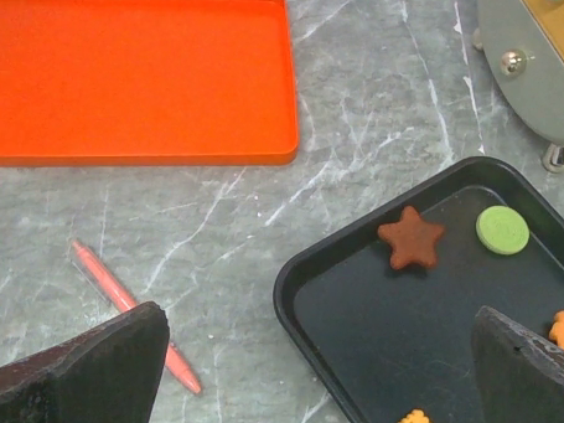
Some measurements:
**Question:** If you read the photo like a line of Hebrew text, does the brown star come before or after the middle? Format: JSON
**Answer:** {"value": "before"}

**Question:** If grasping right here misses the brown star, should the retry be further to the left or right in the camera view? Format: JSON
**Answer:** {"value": "right"}

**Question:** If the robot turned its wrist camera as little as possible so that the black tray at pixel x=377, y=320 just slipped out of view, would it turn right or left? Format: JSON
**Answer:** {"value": "left"}

